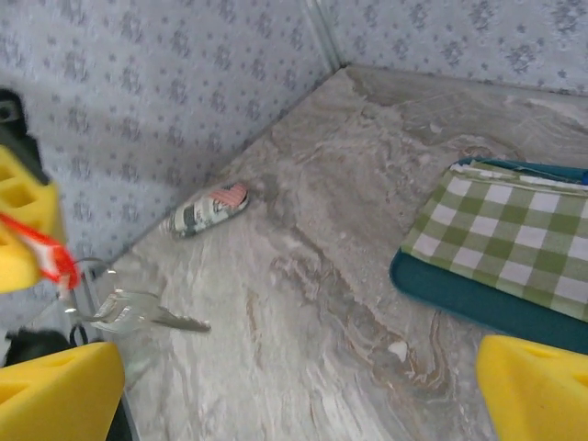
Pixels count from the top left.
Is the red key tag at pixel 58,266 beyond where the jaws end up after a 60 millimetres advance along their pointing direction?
no
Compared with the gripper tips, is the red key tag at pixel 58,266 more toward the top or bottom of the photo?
top
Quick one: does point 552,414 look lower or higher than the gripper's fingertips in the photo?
lower
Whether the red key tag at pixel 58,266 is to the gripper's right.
no
